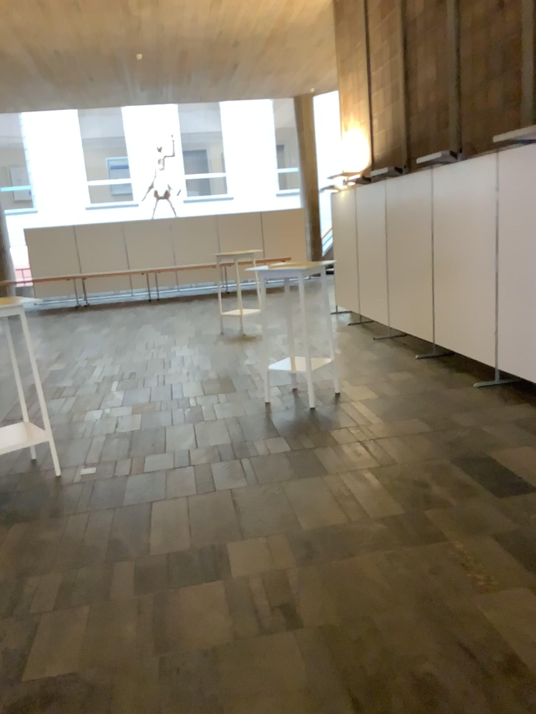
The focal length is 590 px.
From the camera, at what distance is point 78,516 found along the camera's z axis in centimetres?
332

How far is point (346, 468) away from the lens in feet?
12.0

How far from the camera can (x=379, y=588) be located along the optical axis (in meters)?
2.44

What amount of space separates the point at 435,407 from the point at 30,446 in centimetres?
296

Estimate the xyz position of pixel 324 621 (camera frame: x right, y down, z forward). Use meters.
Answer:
(0.21, 1.03, 2.27)

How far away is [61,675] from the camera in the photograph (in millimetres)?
2115

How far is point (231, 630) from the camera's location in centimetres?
227

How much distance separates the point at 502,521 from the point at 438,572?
557 millimetres

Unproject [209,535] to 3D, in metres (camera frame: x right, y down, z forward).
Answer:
(-0.30, 0.91, 2.98)

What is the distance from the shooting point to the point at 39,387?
4145 mm

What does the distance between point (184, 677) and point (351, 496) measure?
1.48 m

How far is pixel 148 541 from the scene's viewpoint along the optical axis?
9.76 ft

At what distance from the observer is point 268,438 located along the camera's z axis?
430 cm

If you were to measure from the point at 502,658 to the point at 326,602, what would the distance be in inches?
26.6

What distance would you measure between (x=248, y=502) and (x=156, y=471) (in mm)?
821

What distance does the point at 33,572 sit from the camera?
110 inches

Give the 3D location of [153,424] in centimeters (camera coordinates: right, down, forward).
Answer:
(-93, 56, 477)

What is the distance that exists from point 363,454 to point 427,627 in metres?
1.68
